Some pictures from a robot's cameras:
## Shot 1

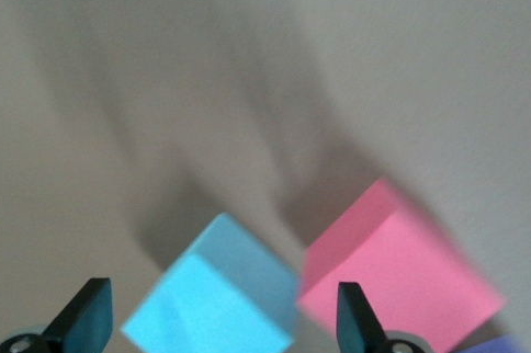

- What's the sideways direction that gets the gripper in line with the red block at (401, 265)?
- right
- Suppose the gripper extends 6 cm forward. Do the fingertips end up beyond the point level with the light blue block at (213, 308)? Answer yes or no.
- yes
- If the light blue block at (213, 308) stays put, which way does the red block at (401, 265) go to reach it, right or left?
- left
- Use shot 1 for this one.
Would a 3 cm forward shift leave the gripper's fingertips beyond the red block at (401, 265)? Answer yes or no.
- yes
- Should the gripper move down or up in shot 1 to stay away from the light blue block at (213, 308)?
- up
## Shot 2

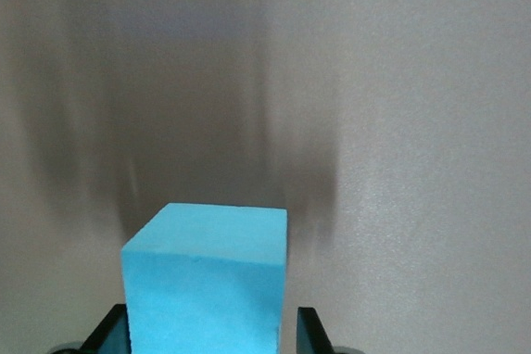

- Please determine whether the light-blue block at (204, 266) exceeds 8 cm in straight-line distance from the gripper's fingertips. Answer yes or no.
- no
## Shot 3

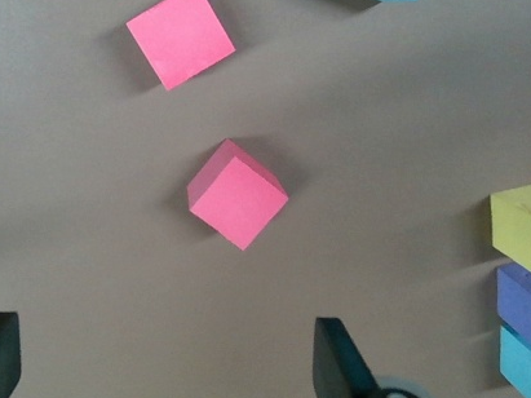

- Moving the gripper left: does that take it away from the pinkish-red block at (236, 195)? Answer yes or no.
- yes
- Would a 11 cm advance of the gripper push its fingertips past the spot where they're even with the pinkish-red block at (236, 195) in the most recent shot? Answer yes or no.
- no
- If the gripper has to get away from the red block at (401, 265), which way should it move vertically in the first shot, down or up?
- down
